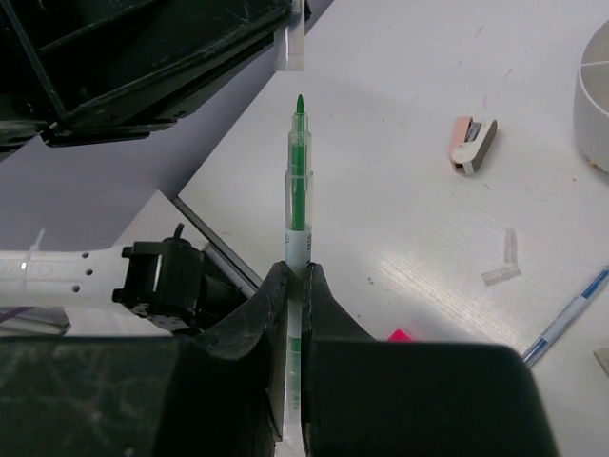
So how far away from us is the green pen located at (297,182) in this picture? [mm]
135
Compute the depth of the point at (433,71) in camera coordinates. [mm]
493
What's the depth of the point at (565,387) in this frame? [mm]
296
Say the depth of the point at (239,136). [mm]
633
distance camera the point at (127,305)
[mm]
363
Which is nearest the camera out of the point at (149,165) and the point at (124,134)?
point at (124,134)
